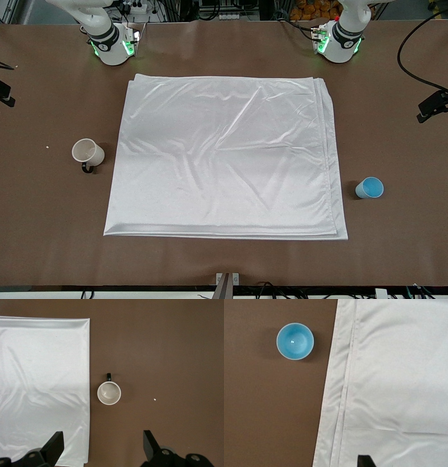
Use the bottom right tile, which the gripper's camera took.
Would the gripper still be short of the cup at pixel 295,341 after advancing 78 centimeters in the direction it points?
No.
